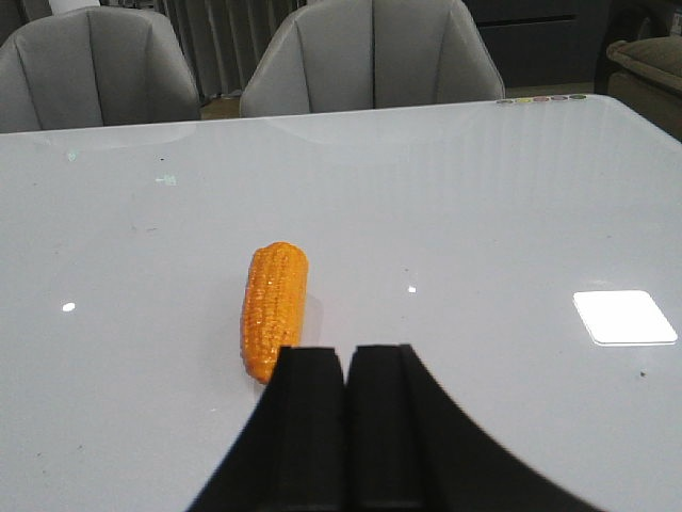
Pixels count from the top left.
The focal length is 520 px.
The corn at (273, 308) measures 42 mm across.
